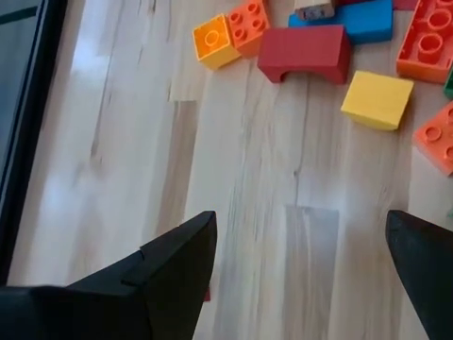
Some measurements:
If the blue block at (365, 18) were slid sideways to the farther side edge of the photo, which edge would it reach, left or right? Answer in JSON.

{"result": "left"}

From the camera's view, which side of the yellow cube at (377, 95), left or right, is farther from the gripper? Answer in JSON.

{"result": "right"}

